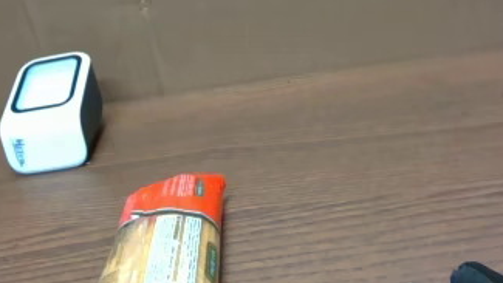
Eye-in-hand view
Q1. How wide should I open the fingers to get around the small white boxy scanner at (53,112)?
A1. 0.103 metres

